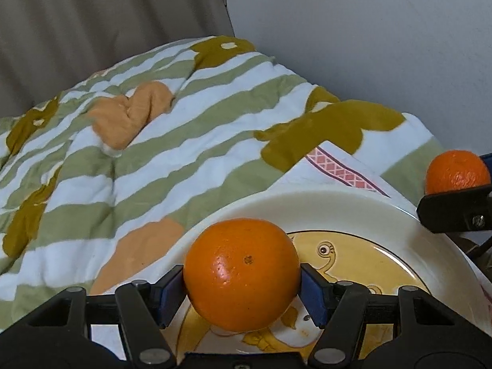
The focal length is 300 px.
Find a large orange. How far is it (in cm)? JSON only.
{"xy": [241, 273], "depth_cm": 12.7}
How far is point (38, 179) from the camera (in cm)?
57.4
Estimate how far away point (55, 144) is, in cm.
65.1
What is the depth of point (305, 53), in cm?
81.0
